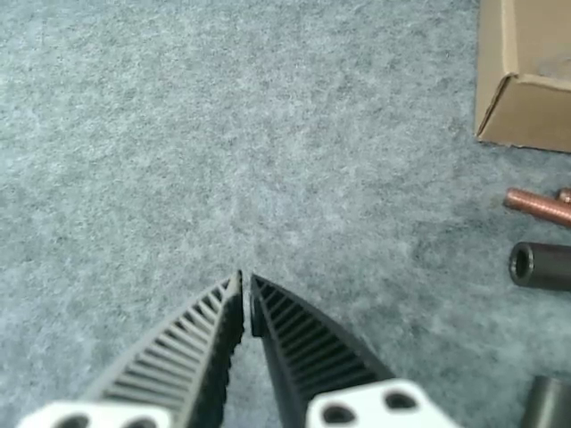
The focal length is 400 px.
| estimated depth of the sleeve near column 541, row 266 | 149 mm |
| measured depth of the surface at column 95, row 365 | 167 mm |
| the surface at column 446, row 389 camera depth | 149 mm |
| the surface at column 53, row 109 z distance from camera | 215 mm |
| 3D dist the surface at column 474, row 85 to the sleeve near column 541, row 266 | 89 mm |
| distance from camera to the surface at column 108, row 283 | 179 mm |
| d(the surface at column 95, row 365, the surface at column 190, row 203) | 78 mm |
